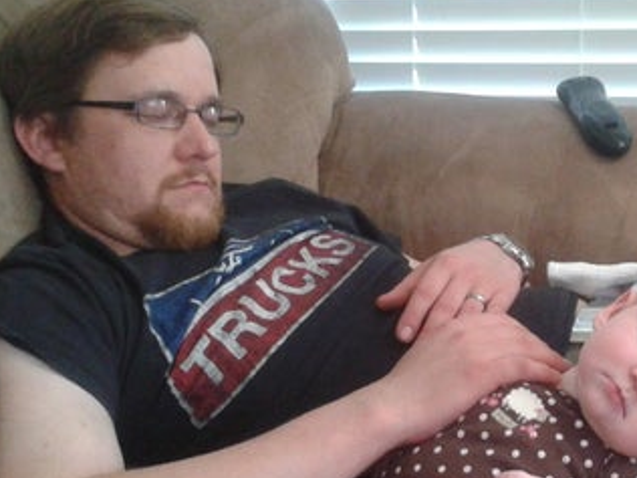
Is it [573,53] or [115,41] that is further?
[573,53]

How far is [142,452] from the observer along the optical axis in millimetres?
1445

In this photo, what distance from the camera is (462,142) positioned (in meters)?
2.13

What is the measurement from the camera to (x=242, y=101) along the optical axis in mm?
1945

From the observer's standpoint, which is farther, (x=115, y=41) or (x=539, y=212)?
(x=539, y=212)

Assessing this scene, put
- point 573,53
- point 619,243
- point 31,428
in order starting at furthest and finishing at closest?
point 573,53, point 619,243, point 31,428

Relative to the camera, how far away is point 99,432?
1.27m

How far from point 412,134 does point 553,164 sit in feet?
0.82

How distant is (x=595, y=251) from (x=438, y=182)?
29 centimetres

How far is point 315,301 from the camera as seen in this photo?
1.55 metres

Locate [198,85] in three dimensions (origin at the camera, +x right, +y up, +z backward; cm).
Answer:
(-15, 19, -163)

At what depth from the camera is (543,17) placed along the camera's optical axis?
8.85ft

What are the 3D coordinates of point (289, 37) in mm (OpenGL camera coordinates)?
(-46, 327, -2113)

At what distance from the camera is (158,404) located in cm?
143

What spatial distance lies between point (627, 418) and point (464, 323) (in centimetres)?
22

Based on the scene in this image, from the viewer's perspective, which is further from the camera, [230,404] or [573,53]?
[573,53]

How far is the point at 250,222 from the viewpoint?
1.69 m

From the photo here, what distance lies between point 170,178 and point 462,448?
505 mm

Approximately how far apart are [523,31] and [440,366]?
1525mm

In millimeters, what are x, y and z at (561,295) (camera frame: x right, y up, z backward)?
(318, -74, -1659)

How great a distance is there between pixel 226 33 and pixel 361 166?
0.33 metres

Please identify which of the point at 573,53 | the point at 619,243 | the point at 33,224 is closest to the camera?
the point at 33,224

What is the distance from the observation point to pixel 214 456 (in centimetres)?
125
